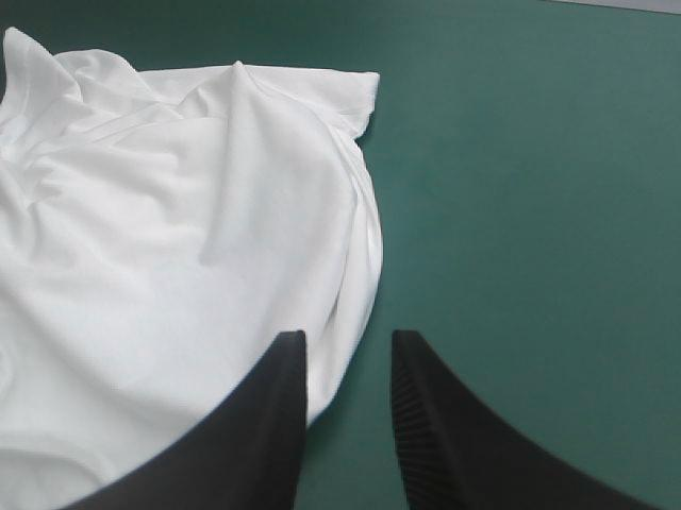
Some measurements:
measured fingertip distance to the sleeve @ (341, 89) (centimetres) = 34.7
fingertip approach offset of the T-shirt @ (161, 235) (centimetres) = 22.4
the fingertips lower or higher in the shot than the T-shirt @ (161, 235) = lower
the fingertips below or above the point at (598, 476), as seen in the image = above
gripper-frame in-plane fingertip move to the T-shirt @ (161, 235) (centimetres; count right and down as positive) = -12.0, 5.4
